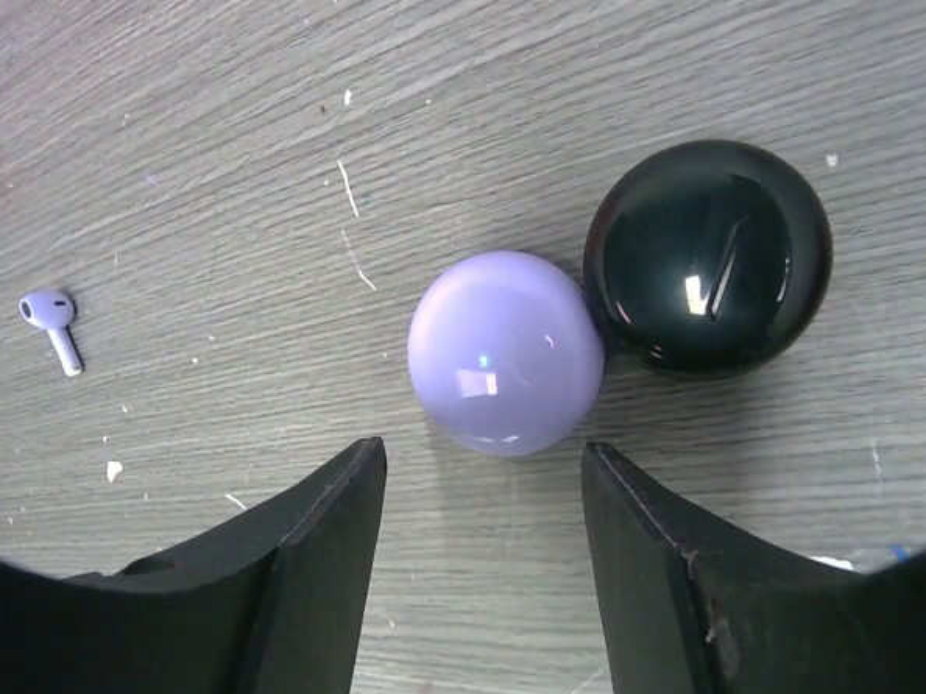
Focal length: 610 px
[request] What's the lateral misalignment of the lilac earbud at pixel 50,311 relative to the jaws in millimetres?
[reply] Roughly 161 millimeters left.
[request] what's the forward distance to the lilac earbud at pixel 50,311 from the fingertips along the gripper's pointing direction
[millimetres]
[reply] Approx. 82 millimeters.
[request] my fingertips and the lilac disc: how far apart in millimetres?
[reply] Estimated at 31 millimeters.
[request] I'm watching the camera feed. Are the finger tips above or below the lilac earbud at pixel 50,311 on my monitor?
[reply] In the picture, the finger tips are below the lilac earbud at pixel 50,311.
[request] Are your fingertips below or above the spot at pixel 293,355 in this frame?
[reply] In the frame, the fingertips are below the spot at pixel 293,355.
